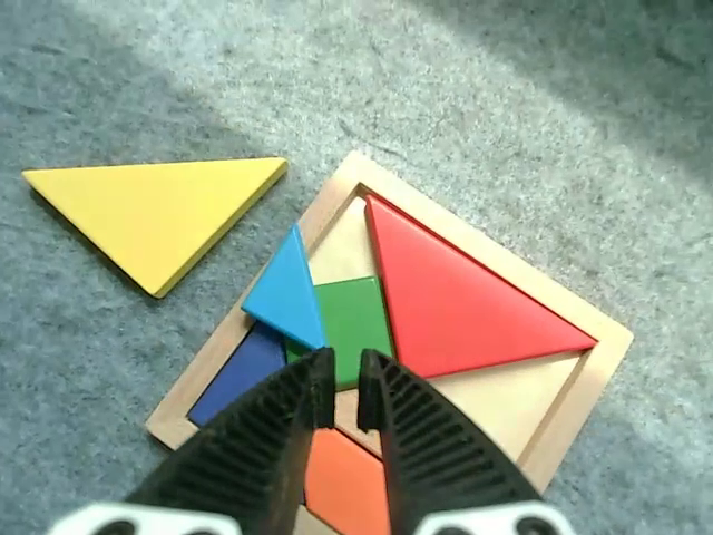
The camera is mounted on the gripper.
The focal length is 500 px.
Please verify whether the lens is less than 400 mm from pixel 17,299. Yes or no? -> yes
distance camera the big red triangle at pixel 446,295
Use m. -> 0.175 m
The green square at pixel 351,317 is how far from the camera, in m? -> 0.172 m
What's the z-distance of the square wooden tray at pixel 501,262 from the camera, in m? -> 0.179 m
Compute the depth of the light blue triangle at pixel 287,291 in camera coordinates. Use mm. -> 165 mm
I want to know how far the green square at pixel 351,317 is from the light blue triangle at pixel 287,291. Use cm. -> 2.4 cm
